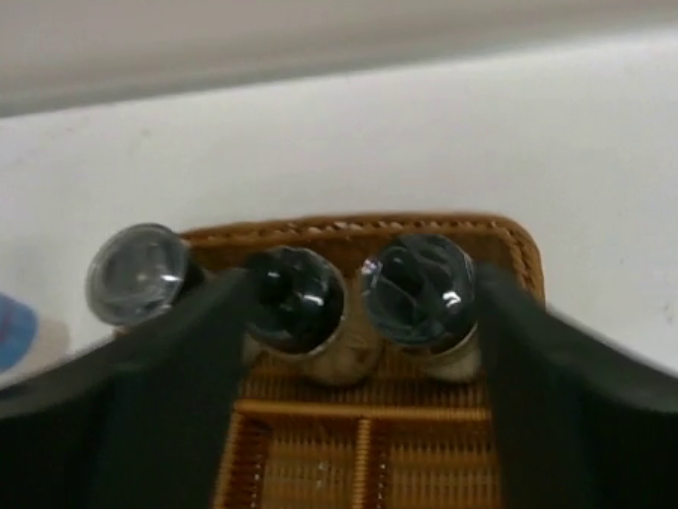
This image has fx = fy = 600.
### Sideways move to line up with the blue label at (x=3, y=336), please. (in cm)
Left: 27.3 cm.

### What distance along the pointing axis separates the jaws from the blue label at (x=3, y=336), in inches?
4.9 in.

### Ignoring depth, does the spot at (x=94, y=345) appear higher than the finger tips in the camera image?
No.

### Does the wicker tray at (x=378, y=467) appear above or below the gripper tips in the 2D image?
Below.

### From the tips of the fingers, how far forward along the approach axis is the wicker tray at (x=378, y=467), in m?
0.024 m.

